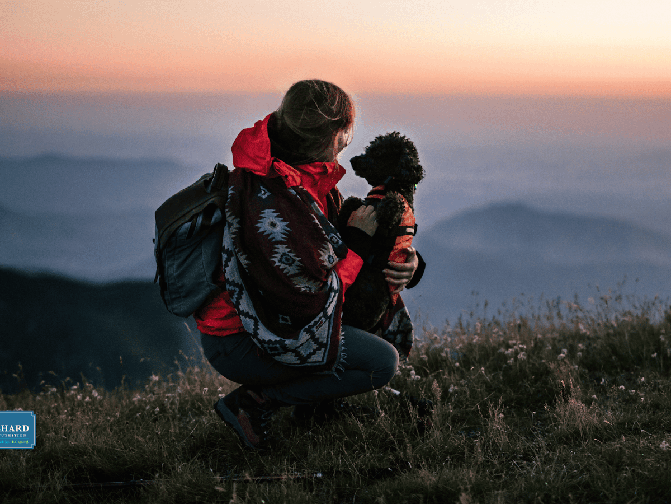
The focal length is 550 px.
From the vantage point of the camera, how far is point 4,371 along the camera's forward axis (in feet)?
17.9

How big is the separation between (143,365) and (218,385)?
99 centimetres

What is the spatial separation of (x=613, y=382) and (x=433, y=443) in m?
1.79

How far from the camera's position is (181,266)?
2858 millimetres

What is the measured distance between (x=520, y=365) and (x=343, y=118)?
2.50 meters

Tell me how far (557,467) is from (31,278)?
4801 cm

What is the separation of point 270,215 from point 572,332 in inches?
143

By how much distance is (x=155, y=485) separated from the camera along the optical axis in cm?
289

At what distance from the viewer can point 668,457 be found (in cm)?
271

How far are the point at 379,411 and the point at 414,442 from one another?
1.08 ft

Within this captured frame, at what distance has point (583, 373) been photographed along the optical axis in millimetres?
4211

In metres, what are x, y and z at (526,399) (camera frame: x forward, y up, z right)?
(3.90, -1.05, 1.36)

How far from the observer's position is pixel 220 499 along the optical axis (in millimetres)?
2717

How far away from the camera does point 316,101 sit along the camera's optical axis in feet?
9.07

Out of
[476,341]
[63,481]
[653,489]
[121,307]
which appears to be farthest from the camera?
[121,307]

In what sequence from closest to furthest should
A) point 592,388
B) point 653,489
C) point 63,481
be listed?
point 653,489 < point 63,481 < point 592,388

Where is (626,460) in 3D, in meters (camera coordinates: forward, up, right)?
(2.69, -1.03, 1.44)

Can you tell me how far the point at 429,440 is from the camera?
3.13 m

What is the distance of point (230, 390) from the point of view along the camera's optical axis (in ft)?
15.1

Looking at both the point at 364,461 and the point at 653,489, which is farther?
the point at 364,461

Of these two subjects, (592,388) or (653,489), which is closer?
(653,489)

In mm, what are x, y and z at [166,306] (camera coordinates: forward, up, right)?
(2956, -288, -894)

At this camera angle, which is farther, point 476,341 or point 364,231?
point 476,341
